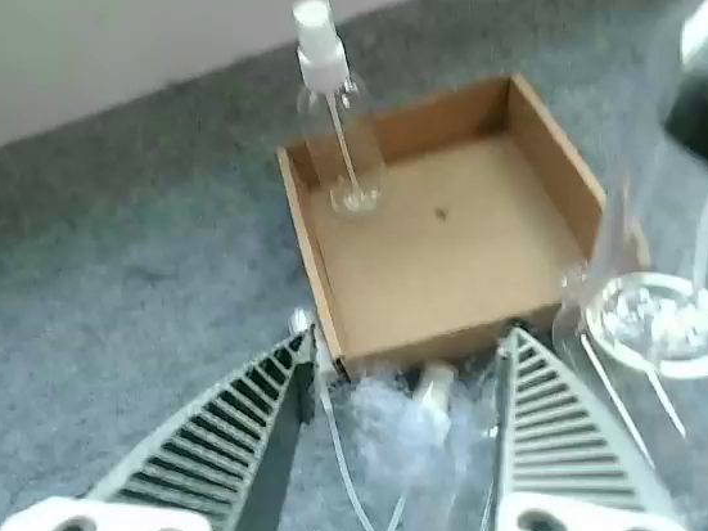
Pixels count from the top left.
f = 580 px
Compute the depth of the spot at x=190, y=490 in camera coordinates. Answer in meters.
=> 0.09 meters
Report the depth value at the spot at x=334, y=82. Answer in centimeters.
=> 28 centimeters
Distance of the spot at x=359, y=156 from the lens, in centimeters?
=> 32 centimeters
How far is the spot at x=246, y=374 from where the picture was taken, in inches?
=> 5 inches
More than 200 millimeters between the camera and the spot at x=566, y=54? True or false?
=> True
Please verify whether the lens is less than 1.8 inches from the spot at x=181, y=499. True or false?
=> False
